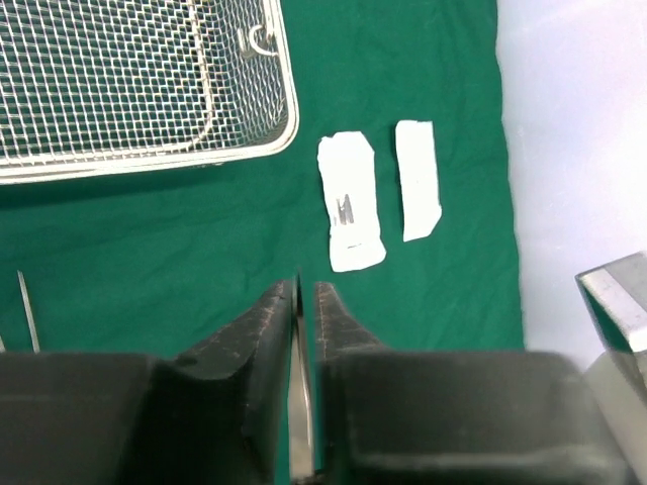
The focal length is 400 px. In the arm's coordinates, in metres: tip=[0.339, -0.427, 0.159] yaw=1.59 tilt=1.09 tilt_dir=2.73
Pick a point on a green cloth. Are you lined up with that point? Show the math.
Green cloth: pixel (140, 263)
Going straight down, the gripper lands at: (176, 280)
Gap right in the image: about -0.023 m
Gap up in the image: about 0.011 m
Image right, in the arm's axes = (cos(yaw), sin(yaw)) = (cos(1.59), sin(1.59)) = (-0.019, 1.000)
Image up, in the arm's axes = (-sin(yaw), cos(yaw)) = (-1.000, -0.019)
Move = gap right * image right + gap up * image up = -0.023 * (-0.019, 1.000) + 0.011 * (-1.000, -0.019) = (-0.011, -0.023) m
Target = tip + move = (0.339, -0.427) + (-0.011, -0.023) = (0.328, -0.450) m
Length of the move = sqrt((-0.011)^2 + (-0.023)^2) = 0.025 m
Lined up (within 0.02 m)? 0.025 >= 0.02, so no
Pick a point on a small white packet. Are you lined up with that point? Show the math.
Small white packet: pixel (347, 166)
Going straight down, the gripper lands at: (176, 280)
Gap right in the image: about 0.139 m
Gap up in the image: about 0.095 m
Image right, in the arm's axes = (cos(yaw), sin(yaw)) = (cos(1.59), sin(1.59)) = (-0.019, 1.000)
Image up, in the arm's axes = (-sin(yaw), cos(yaw)) = (-1.000, -0.019)
Move = gap right * image right + gap up * image up = 0.139 * (-0.019, 1.000) + 0.095 * (-1.000, -0.019) = (-0.098, 0.137) m
Target = tip + move = (0.339, -0.427) + (-0.098, 0.137) = (0.241, -0.290) m
Length of the move = sqrt((-0.098)^2 + 0.137^2) = 0.168 m
Lined up (within 0.02 m)? 0.168 >= 0.02, so no
